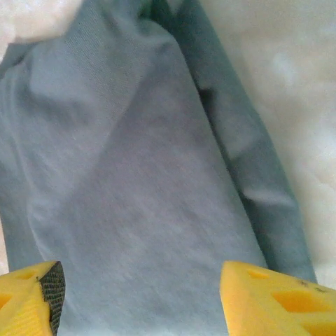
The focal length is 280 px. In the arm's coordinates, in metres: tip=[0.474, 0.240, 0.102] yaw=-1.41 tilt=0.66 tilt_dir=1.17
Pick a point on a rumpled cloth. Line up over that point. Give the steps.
Rumpled cloth: pixel (140, 197)
Where the gripper would land: (193, 236)
Gap right in the image ≈ -0.029 m
Gap up in the image ≈ 0.016 m
Image right, in the arm's axes = (cos(yaw), sin(yaw)) = (cos(-1.41), sin(-1.41)) = (0.160, -0.987)
Image up, in the arm's axes = (-sin(yaw), cos(yaw)) = (0.987, 0.160)
Move = gap right · image right + gap up · image up = -0.029 · (0.160, -0.987) + 0.016 · (0.987, 0.160) = (0.011, 0.031) m
Target = tip + move = (0.474, 0.240) + (0.011, 0.031) = (0.485, 0.271) m
Length of the move = √(0.011² + 0.031²) = 0.033 m
Lined up before the move (within 0.02 m)? 0.033 ≥ 0.02, so no
